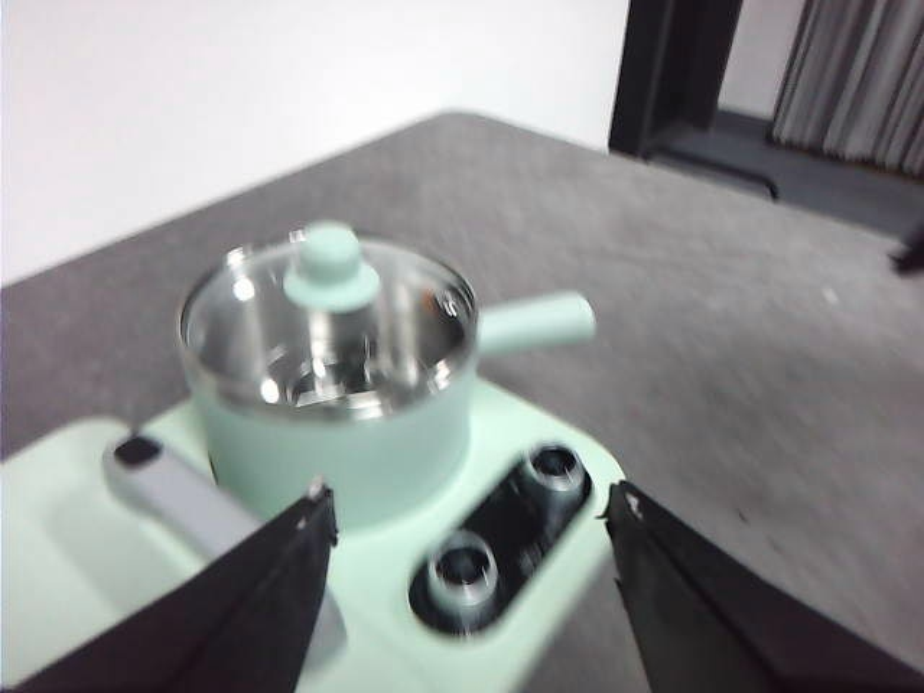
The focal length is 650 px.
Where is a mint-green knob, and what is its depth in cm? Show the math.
Pixel: (332, 277)
Edges: (299, 254), (378, 288)
Span in the image = sqrt((378 - 299)^2 + (288 - 254)^2) = 86 px
Physical span ≈ 4.3 cm
Depth = focal length * physical span / span in the image = 650 * 4.3 / 86 = 32.5 cm
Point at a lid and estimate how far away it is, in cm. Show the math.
Pixel: (357, 311)
Edges: (181, 315), (475, 323)
Span in the image = sqrt((475 - 181)^2 + (323 - 315)^2) = 294 px
Physical span ≈ 15.3 cm
Depth = focal length * physical span / span in the image = 650 * 15.3 / 294 = 33.8 cm
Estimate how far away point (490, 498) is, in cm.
36.5
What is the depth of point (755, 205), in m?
0.819
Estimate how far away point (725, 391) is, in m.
0.539
